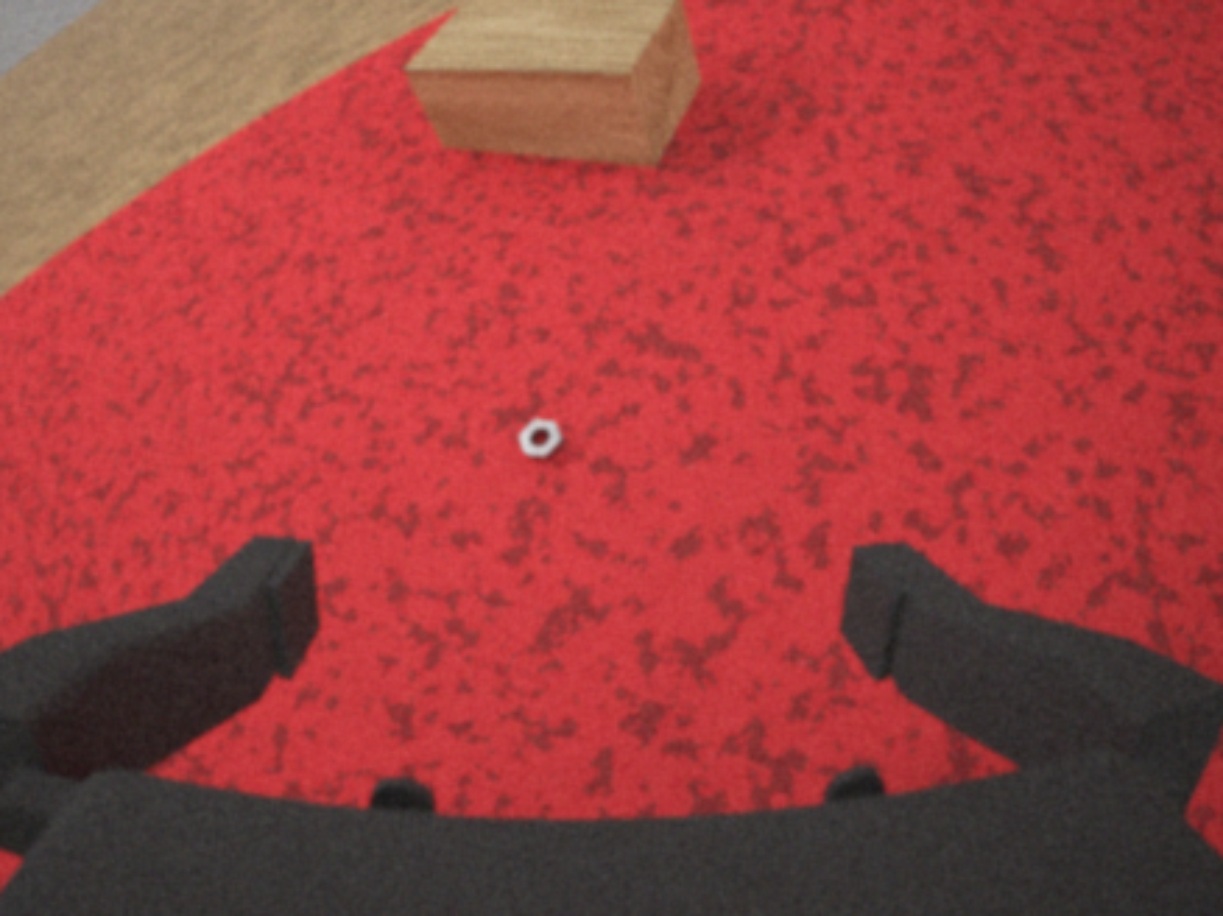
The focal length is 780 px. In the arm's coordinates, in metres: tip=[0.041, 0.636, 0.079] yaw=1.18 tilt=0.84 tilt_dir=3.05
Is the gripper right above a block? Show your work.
Block: pixel (559, 76)
Going straight down, the gripper lands at: (653, 675)
Gap right in the picture ≈ -0.012 m
Gap up in the picture ≈ 0.174 m
Picture right, in the arm's axes = (cos(yaw), sin(yaw)) = (cos(1.18), sin(1.18)) = (0.381, 0.925)
Picture up, in the arm's axes = (-sin(yaw), cos(yaw)) = (-0.925, 0.381)
Move = gap right × picture right + gap up × picture up = -0.012 × (0.381, 0.925) + 0.174 × (-0.925, 0.381) = (-0.166, 0.055) m
Goal = tip + move = (0.041, 0.636) + (-0.166, 0.055) = (-0.125, 0.691) m
Distance to move = √((-0.166)² + 0.055²) = 0.175 m
Lined up (within 0.02 m)? 0.175 ≥ 0.02, so no
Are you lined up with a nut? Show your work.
Nut: pixel (537, 434)
Going straight down, the gripper lands at: (653, 675)
Gap right in the picture ≈ -0.028 m
Gap up in the picture ≈ 0.065 m
Picture right, in the arm's axes = (cos(yaw), sin(yaw)) = (cos(1.18), sin(1.18)) = (0.381, 0.925)
Picture up, in the arm's axes = (-sin(yaw), cos(yaw)) = (-0.925, 0.381)
Move = gap right × picture right + gap up × picture up = -0.028 × (0.381, 0.925) + 0.065 × (-0.925, 0.381) = (-0.071, -0.001) m
Goal = tip + move = (0.041, 0.636) + (-0.071, -0.001) = (-0.030, 0.635) m
Distance to move = √((-0.071)² + (-0.001)²) = 0.071 m
Lined up (within 0.02 m)? 0.071 ≥ 0.02, so no
